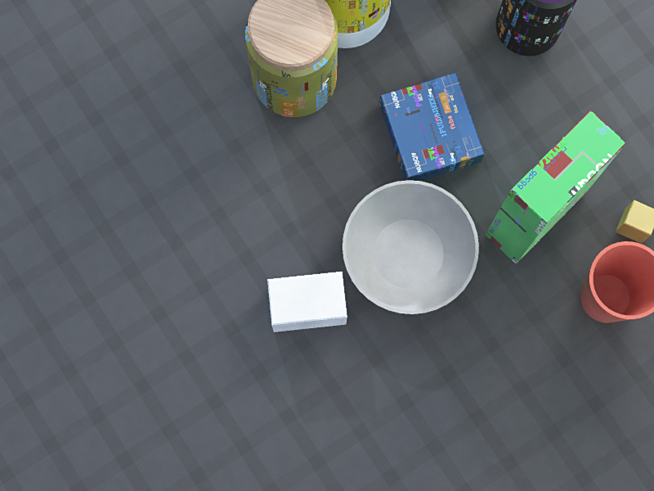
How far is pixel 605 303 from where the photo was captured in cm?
120.5

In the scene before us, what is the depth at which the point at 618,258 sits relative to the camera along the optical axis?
1.162m

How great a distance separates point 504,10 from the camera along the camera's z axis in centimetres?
120.0

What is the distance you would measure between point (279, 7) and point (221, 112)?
0.161m

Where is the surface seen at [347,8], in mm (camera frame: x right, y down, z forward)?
(18, -210, 1159)

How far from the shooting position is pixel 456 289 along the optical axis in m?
1.180

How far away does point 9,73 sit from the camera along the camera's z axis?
49.31 inches

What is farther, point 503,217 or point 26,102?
point 26,102

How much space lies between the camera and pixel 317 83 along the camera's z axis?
116.3 centimetres

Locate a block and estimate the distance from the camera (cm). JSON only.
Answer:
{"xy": [637, 222], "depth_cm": 118.6}

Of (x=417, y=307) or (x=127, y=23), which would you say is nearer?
(x=417, y=307)

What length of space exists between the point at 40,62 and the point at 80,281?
21.8cm

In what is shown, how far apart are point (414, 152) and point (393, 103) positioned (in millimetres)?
51

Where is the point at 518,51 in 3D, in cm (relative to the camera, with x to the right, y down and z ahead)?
(18.2, -18.4, 124.5)

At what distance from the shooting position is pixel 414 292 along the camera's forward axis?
1.203m

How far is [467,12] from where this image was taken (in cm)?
126.6

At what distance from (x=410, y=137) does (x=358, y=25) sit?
11.4 cm
